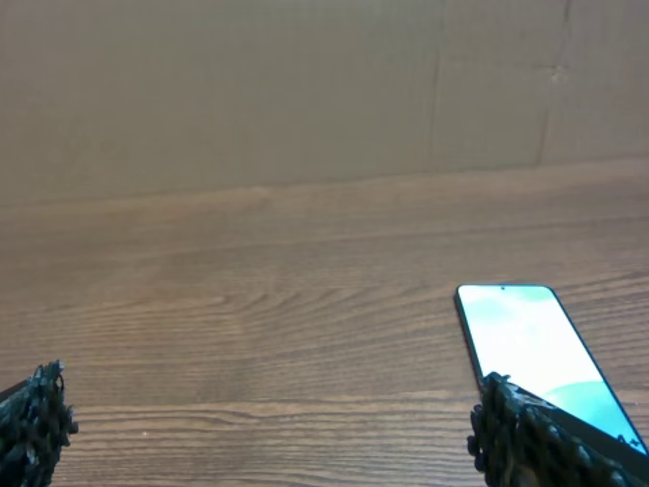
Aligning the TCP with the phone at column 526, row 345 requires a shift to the right.
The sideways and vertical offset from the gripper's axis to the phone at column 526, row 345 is 173 millimetres right and 124 millimetres down.
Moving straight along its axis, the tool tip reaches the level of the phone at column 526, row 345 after 171 millimetres.
